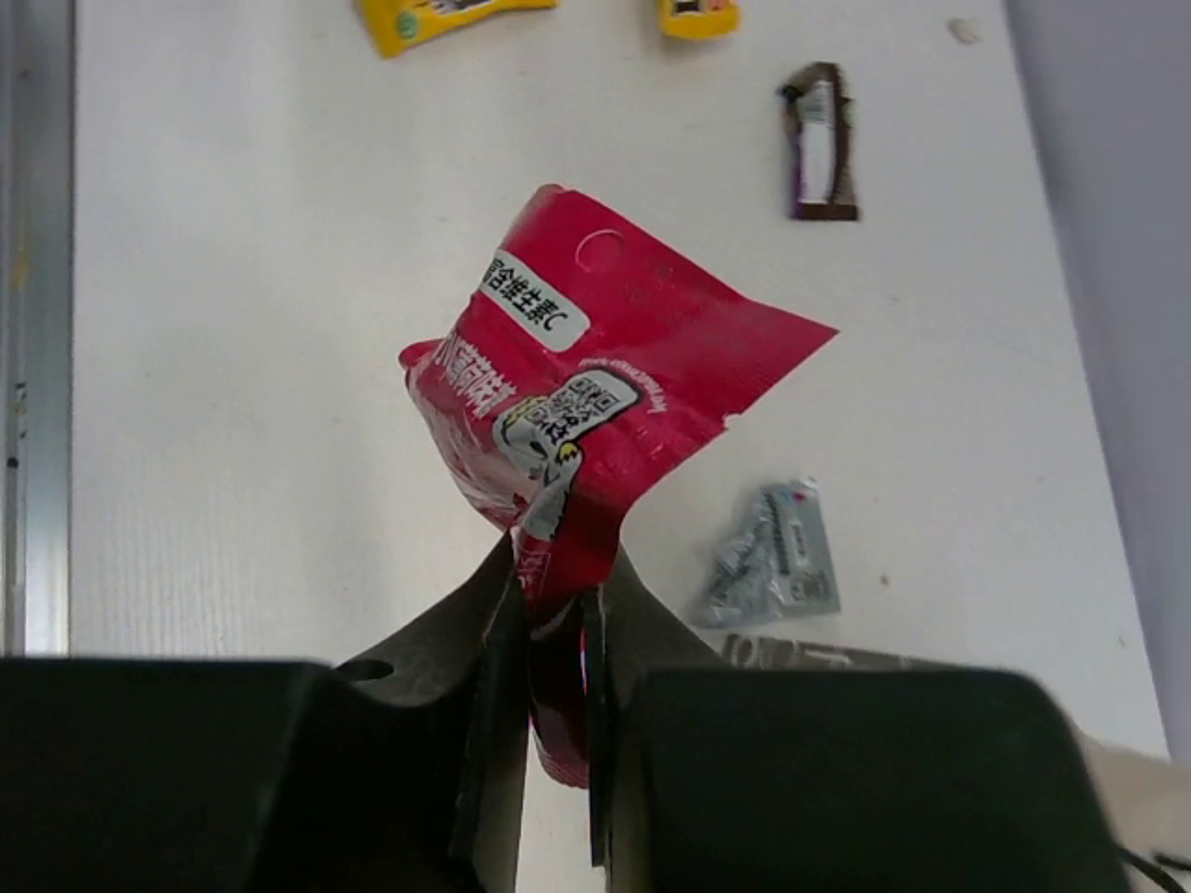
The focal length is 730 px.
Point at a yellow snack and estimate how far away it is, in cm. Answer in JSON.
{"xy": [399, 26], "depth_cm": 46.4}
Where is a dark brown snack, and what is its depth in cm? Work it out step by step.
Location: (816, 116)
Endpoints: (813, 66), (827, 218)
Size in pixels = √((827 − 813)² + (218 − 66)²) = 153 px
Actual size ≈ 10.9 cm
Distance from the camera = focal length × actual size / size in pixels = 730 × 10.9 / 153 = 52.0 cm
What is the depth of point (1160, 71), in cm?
51.9
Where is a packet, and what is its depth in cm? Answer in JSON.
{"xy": [598, 358], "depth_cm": 9.5}
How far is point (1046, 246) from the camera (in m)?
0.594
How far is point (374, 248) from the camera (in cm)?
44.5
